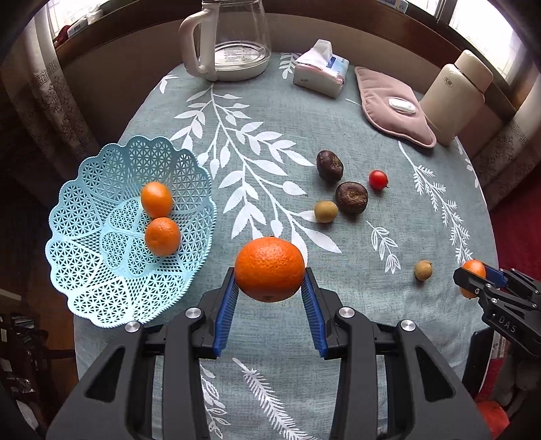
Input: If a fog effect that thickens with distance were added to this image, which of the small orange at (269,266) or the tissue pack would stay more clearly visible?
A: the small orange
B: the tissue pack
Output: A: the small orange
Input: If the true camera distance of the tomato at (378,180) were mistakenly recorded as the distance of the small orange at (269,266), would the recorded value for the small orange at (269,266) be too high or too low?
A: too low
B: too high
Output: B: too high
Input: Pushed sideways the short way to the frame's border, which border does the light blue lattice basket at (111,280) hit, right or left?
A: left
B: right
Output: A: left
